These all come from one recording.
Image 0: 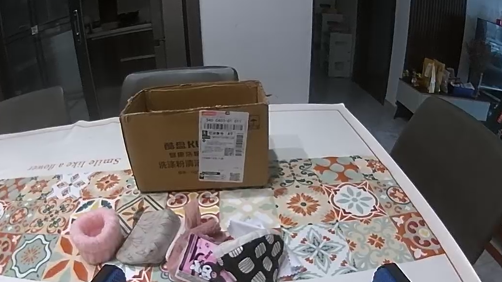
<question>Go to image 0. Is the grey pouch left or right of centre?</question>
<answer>Left.</answer>
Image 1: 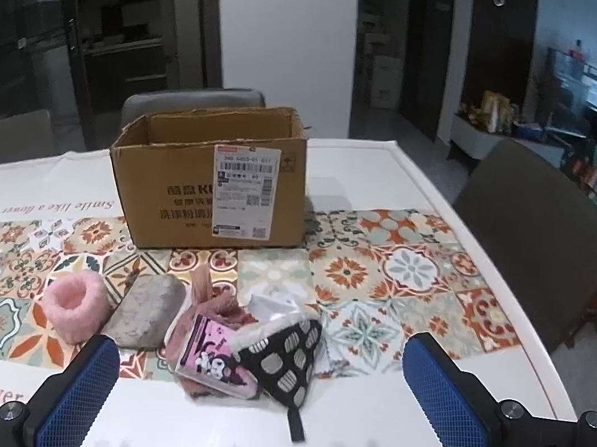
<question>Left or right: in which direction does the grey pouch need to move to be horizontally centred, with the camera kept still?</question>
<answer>Right.</answer>
